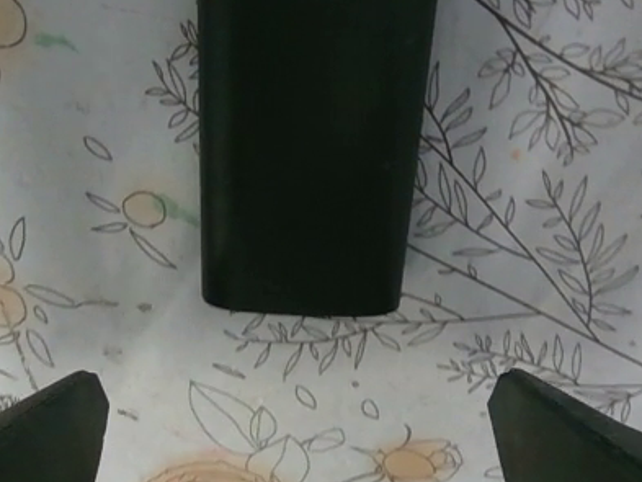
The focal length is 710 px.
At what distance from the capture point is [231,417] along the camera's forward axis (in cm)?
16.5

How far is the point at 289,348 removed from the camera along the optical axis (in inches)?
6.13

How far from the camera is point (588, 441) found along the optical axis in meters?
0.100

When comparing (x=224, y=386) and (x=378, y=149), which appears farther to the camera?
(x=224, y=386)

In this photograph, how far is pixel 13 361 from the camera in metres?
0.157

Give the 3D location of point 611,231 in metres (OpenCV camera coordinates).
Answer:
(0.058, -0.002, 0.143)

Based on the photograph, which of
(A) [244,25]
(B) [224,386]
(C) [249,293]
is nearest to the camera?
(A) [244,25]

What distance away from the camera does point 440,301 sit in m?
0.150

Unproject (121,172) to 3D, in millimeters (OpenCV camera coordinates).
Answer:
(-38, -13, 136)

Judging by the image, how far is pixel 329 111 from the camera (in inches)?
4.83

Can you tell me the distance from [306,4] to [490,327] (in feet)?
0.257

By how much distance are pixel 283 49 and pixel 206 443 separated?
0.098m

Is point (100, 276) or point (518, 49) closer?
point (518, 49)

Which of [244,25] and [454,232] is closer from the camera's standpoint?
[244,25]

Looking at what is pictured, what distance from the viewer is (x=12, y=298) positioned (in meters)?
0.149

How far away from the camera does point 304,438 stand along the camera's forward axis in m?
0.168

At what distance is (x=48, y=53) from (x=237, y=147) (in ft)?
0.123

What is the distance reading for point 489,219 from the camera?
14.1cm

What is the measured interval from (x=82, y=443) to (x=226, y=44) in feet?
0.257

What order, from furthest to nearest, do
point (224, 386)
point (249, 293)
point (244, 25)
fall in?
point (224, 386)
point (249, 293)
point (244, 25)

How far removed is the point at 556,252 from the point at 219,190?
6.9cm

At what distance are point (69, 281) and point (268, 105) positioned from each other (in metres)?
0.060

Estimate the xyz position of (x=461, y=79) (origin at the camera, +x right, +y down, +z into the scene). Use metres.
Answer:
(0.025, -0.028, 0.128)
